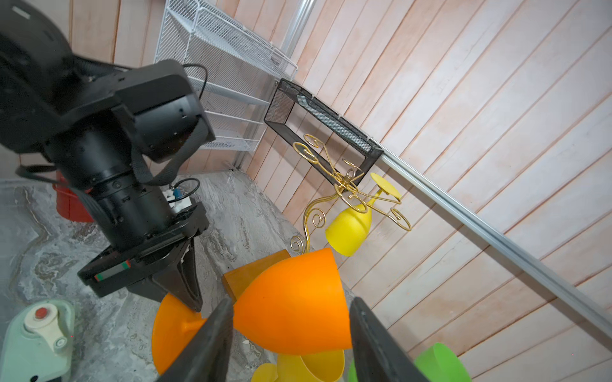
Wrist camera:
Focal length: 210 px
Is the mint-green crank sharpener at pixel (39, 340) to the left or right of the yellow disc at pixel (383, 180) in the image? left
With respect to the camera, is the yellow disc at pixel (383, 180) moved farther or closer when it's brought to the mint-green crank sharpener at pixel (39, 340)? closer
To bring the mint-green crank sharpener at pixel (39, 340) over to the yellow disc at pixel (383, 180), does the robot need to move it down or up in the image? up
